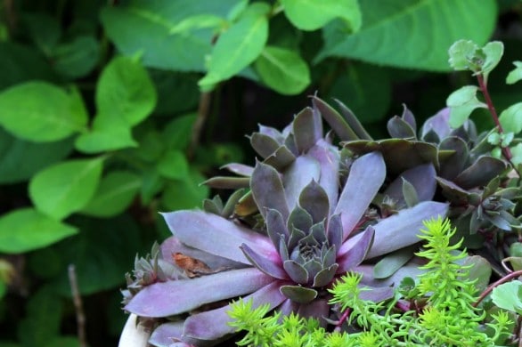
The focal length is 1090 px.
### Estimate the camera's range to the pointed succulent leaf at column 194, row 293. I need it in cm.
45.3 cm.

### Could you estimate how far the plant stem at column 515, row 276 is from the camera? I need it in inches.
17.8 in.

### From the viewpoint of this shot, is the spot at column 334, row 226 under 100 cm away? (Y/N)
Y.

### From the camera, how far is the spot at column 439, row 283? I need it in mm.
418 mm.

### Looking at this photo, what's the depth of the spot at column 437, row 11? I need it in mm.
671 mm.

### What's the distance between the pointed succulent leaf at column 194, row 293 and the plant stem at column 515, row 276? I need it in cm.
13.3 cm.

